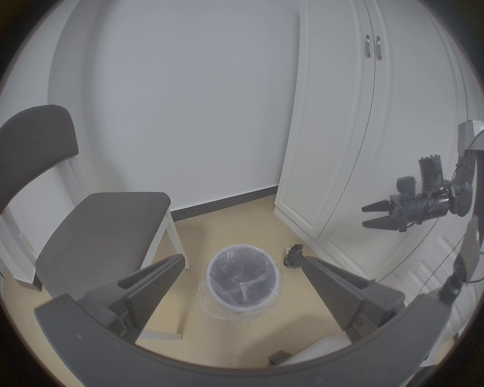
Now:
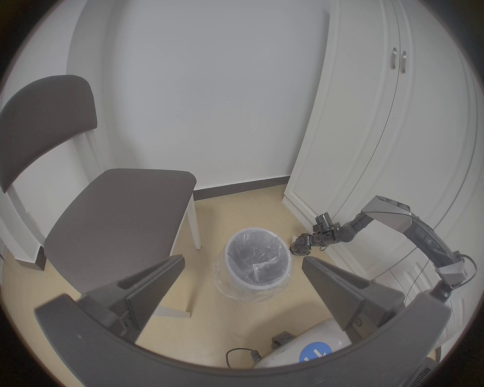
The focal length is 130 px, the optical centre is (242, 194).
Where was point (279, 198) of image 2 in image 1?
[271, 209]
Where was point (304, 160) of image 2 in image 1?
[290, 167]
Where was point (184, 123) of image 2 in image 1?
[164, 142]
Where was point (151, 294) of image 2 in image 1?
on the gripper
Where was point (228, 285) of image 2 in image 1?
[213, 306]
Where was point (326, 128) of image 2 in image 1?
[308, 132]
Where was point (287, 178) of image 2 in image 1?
[276, 187]
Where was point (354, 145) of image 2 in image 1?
[339, 145]
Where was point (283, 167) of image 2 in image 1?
[271, 177]
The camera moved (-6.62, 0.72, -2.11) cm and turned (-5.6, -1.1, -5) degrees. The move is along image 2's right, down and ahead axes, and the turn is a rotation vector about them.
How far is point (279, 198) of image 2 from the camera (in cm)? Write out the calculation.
Match in image 1: (271, 209)
Lens distortion: small
Without the rotation = (271, 209) rotated by (5.6, 1.1, 5) degrees = (273, 199)
Disparity in x = 273 − 279 = -6 px, too small to triangulate
Depth ≈ 107.4 cm
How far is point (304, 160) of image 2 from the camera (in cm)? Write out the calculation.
Match in image 1: (290, 167)
Lens distortion: too large to triangulate
Depth ≈ 74.3 cm
